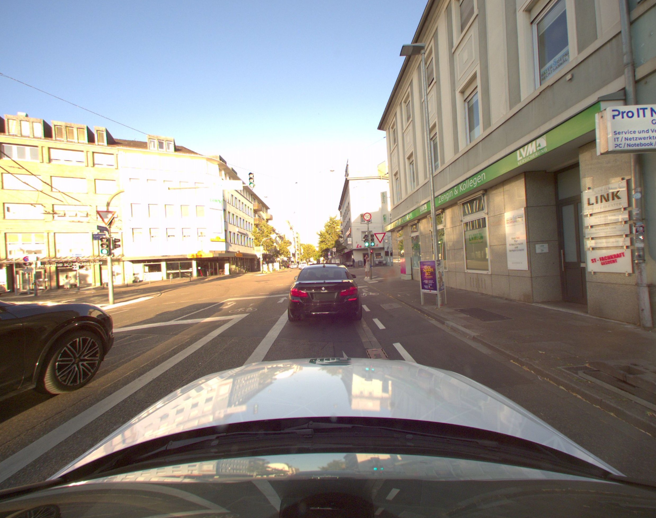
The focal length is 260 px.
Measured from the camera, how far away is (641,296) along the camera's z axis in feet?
13.4

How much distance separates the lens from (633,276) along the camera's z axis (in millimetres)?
4138

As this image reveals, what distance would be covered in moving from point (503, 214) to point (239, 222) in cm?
4280

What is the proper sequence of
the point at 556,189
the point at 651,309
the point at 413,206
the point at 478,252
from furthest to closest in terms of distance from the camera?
the point at 413,206
the point at 478,252
the point at 556,189
the point at 651,309

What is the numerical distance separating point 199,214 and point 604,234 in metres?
41.8

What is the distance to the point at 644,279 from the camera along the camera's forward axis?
4.15 m

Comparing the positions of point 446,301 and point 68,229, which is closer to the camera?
point 446,301

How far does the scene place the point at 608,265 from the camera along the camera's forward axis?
182 inches

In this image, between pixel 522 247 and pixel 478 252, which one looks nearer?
pixel 522 247

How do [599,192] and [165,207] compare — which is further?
[165,207]

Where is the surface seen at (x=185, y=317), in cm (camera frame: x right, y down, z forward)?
(-423, 171, 758)

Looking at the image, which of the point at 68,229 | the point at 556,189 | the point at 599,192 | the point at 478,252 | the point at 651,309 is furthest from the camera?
the point at 68,229

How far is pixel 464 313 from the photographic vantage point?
19.4ft

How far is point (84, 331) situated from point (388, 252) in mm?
46444

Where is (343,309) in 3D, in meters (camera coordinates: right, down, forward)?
(0.34, 1.14, 5.85)

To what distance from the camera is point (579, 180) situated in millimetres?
5068

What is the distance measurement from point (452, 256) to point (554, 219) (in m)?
3.98

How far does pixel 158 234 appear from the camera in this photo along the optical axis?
32.6 metres

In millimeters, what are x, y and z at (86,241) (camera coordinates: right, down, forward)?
(-28149, -1973, 29780)

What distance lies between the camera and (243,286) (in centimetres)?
1725

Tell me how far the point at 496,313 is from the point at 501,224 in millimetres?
3001

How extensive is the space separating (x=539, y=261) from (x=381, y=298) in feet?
15.5

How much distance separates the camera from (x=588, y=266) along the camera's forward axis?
496 cm
